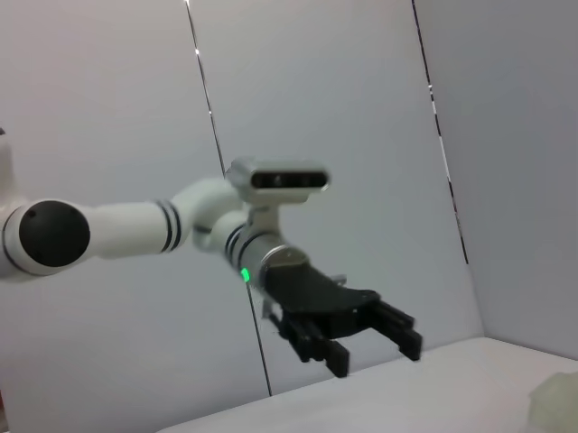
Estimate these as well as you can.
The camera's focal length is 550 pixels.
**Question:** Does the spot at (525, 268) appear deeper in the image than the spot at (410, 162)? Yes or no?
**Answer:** no

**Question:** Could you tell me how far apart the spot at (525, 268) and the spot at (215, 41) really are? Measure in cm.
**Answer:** 61.6 cm

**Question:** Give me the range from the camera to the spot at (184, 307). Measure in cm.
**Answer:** 88.8 cm

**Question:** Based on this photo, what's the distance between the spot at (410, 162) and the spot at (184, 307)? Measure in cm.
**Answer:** 46.9 cm

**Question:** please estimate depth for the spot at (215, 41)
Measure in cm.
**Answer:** 91.5 cm

